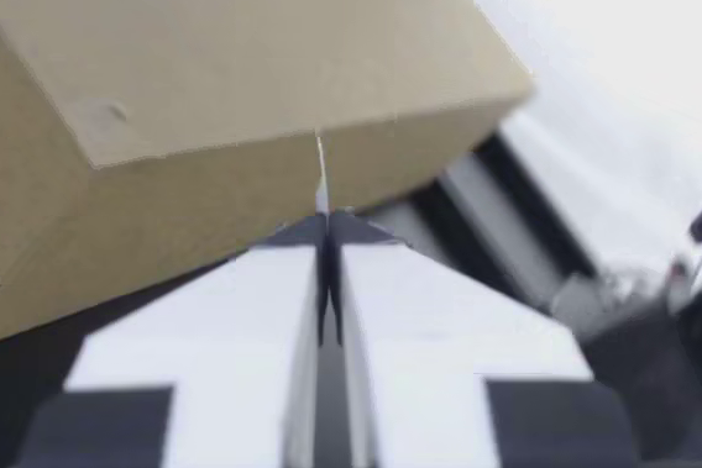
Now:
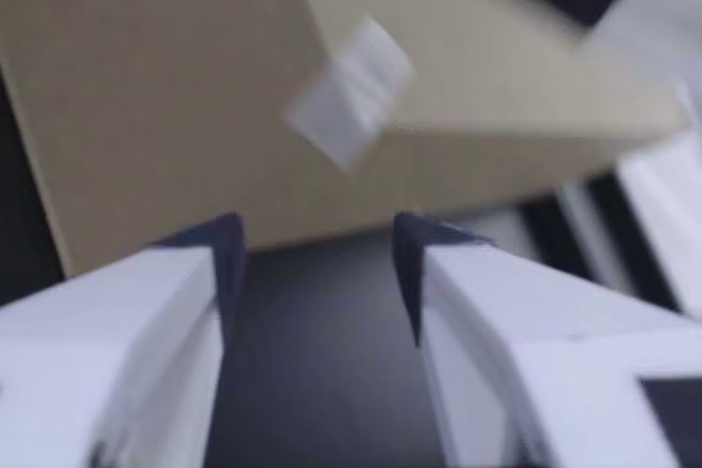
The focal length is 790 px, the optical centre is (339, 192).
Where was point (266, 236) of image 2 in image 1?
[119, 280]
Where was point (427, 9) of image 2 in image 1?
[189, 49]
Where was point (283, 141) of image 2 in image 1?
[53, 193]
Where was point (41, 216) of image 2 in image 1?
out of view
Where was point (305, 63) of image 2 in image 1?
[51, 122]
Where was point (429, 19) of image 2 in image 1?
[192, 58]
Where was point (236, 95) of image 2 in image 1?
[7, 162]
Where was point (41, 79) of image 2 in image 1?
out of view
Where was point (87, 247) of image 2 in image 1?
out of view
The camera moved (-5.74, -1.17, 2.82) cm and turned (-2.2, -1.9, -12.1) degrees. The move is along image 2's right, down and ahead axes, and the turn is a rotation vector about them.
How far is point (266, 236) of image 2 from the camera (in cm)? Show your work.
Same point in image 1: (119, 280)
Lens distortion: small
Without the rotation = (119, 280) rotated by (2.2, 1.9, 12.1) degrees = (137, 204)
Disparity in x = 137 - 266 = -129 px
Pixels from centre = 137 - 339 = -202 px
Depth = (focal length * move right - pixels from centre * move ahead) / disparity = (790 * (-5.74) - (-202) * 2.82) / (-129) = (-4534.6 - (-569.64)) / (-129) = -3964.96 / (-129) = 30.7 cm
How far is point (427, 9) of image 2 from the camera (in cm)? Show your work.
Same point in image 1: (189, 49)
Lens distortion: small
Without the rotation = (189, 49) rotated by (2.2, 1.9, 12.1) degrees = (251, -7)
Disparity in x = 251 - 427 = -176 px
Pixels from centre = 251 - 339 = -88 px
Depth = (focal length * move right - pixels from centre * move ahead) / disparity = (790 * (-5.74) - (-88) * 2.82) / (-176) = (-4534.6 - (-248.16)) / (-176) = -4286.44 / (-176) = 24.4 cm
